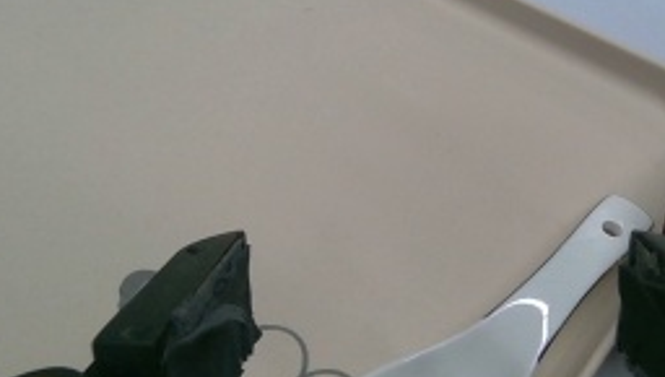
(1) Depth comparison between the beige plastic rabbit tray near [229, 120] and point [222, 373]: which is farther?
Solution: beige plastic rabbit tray near [229, 120]
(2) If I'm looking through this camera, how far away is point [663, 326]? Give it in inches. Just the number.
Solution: 3.3
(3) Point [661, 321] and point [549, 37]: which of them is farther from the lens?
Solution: point [549, 37]
